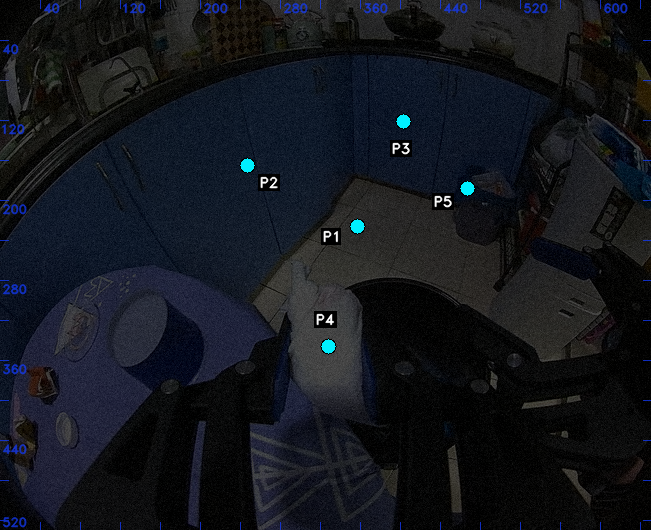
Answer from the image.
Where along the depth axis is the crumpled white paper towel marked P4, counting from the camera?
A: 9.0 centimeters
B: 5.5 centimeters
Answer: A
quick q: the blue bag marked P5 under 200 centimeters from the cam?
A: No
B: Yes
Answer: B
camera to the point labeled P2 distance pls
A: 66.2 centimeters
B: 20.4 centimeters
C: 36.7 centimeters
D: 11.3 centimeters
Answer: A
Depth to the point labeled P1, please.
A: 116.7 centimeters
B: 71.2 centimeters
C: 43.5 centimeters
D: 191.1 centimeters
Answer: A
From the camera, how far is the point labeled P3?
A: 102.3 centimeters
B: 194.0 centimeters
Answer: A
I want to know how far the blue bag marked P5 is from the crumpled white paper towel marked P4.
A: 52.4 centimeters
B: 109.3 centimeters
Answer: B
